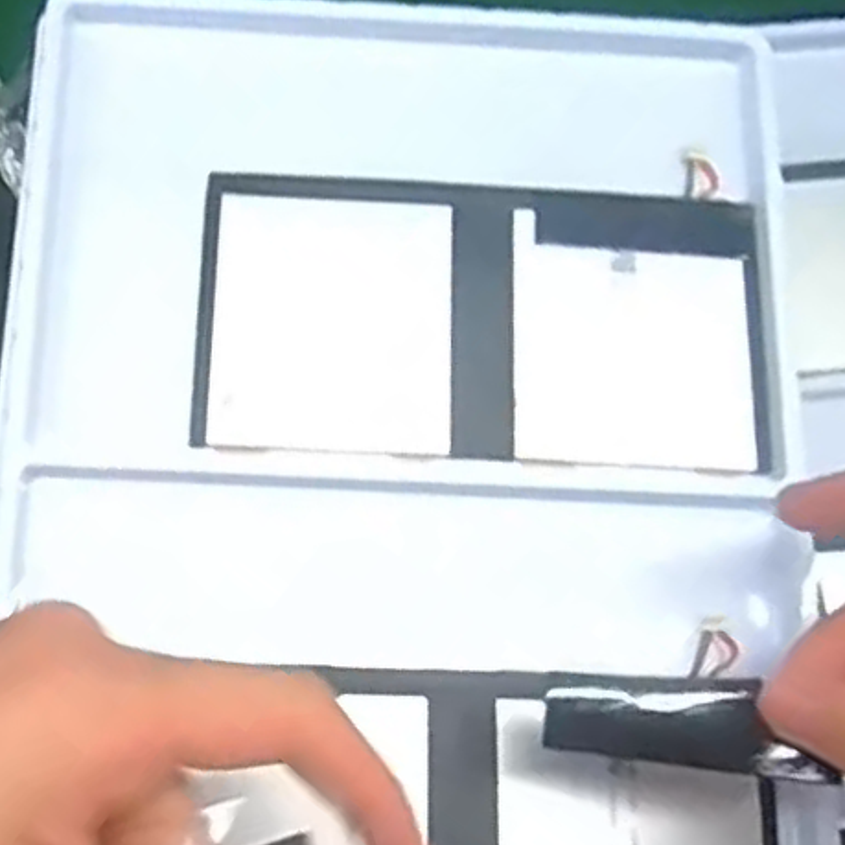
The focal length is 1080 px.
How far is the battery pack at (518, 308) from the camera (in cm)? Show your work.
Edges: (198, 311), (766, 340)
Physical size ≈ 17.6 cm
Size in the image = √((766 − 198)² + (340 − 311)²) = 569 px
Depth = focal length × physical size ÷ size in the image = 1080 × 17.6 ÷ 569 = 33.4 cm
